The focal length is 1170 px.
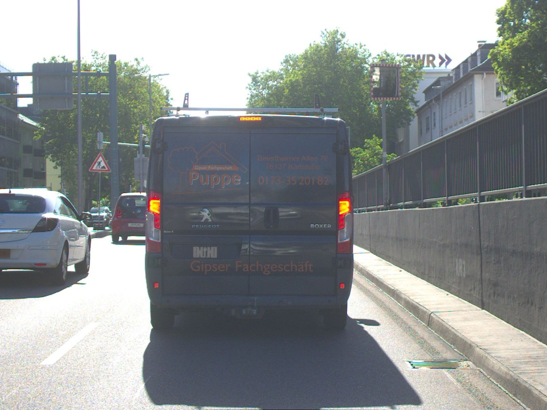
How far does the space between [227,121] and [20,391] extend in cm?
351

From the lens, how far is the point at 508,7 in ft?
140

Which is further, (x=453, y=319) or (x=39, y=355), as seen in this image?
(x=453, y=319)

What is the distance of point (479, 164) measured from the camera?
48.4ft

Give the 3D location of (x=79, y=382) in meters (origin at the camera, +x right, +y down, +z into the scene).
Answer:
(-1.48, 1.35, 8.94)

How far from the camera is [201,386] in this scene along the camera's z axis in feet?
28.9

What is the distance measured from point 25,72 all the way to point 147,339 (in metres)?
40.0

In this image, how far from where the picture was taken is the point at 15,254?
16.4m

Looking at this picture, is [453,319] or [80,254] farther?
[80,254]

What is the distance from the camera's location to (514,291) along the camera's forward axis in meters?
11.3

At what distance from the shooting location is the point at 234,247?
1103cm

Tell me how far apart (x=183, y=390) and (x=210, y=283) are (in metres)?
2.39

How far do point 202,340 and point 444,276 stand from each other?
5.28 m

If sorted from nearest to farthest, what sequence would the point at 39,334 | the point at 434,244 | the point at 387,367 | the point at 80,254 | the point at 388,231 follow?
the point at 387,367 → the point at 39,334 → the point at 434,244 → the point at 80,254 → the point at 388,231

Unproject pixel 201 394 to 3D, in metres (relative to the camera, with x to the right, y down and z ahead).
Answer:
(-0.52, 1.37, 8.52)

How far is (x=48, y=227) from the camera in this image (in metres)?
16.5

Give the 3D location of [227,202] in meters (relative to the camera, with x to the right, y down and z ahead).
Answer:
(-0.43, -0.02, 11.00)

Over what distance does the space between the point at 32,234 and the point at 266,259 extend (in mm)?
6355

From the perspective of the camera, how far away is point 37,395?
842 cm

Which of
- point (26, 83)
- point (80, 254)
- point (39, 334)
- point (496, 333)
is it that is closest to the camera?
point (496, 333)

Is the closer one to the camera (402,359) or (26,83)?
(402,359)

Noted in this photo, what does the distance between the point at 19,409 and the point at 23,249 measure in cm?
847

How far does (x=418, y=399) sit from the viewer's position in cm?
841
